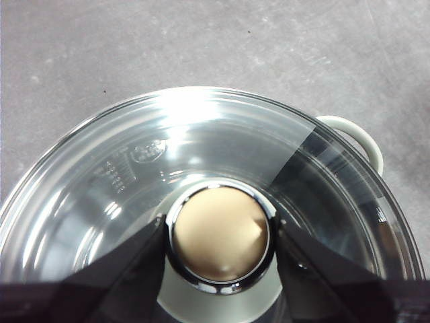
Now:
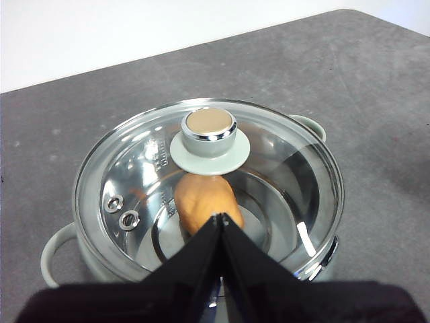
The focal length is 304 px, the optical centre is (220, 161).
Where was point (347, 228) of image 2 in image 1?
hidden
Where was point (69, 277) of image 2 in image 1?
out of view
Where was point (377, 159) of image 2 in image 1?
[409, 142]
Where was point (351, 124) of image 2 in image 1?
[378, 84]
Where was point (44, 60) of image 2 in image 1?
out of view
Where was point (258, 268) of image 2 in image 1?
on the gripper
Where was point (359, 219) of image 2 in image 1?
hidden
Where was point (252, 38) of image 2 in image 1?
out of view
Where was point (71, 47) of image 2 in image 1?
out of view
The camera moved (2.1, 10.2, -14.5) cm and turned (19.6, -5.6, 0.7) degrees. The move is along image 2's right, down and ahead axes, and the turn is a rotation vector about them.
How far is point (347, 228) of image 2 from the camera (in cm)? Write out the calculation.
Same point in image 1: hidden, so can't triangulate
Estimated depth ≈ 40.0 cm
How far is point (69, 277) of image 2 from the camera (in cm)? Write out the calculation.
Same point in image 1: out of view, so can't triangulate
Estimated depth ≈ 36.2 cm
